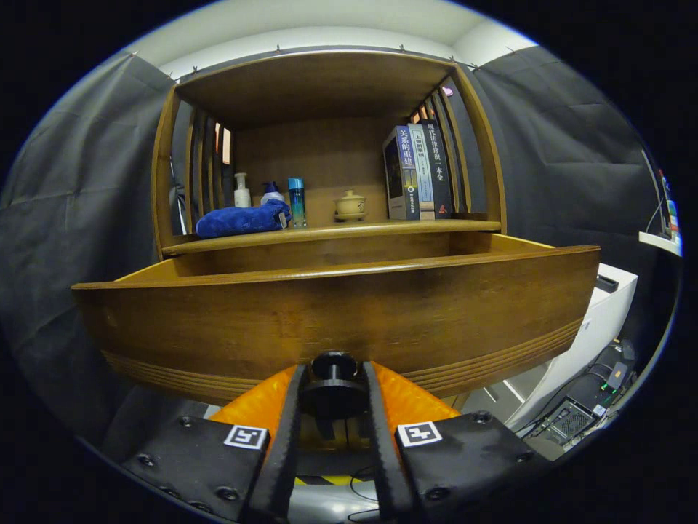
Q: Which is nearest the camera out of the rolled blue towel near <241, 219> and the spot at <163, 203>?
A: The spot at <163, 203> is the nearer one.
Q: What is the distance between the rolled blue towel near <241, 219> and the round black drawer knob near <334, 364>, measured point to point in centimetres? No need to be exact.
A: The distance is about 38 cm.
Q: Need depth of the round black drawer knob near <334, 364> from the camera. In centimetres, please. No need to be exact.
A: Looks like 13 cm.
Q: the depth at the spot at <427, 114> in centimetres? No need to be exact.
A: About 47 cm from the camera.
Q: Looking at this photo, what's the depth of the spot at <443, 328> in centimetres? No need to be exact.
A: Close to 14 cm.
